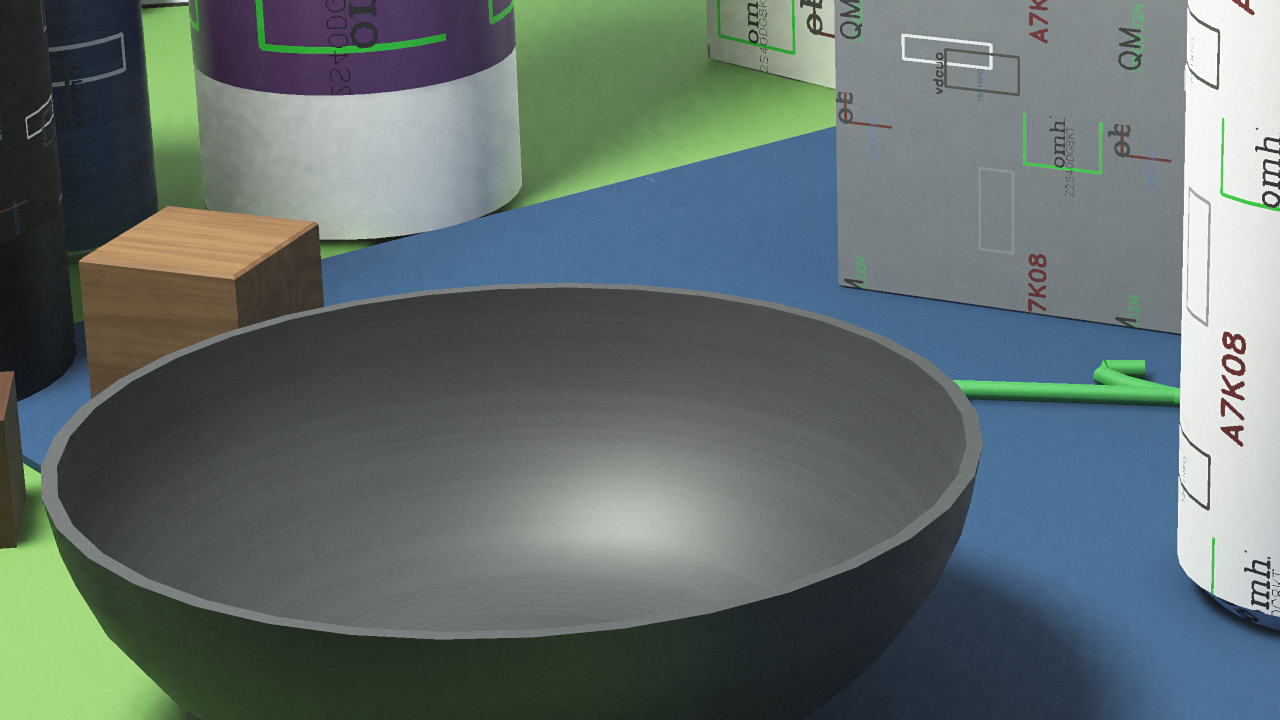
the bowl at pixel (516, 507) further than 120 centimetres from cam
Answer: No
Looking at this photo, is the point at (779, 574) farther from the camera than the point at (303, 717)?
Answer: Yes
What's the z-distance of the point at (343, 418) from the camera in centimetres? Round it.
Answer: Around 77 centimetres
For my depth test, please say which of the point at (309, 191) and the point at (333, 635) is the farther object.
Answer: The point at (309, 191)
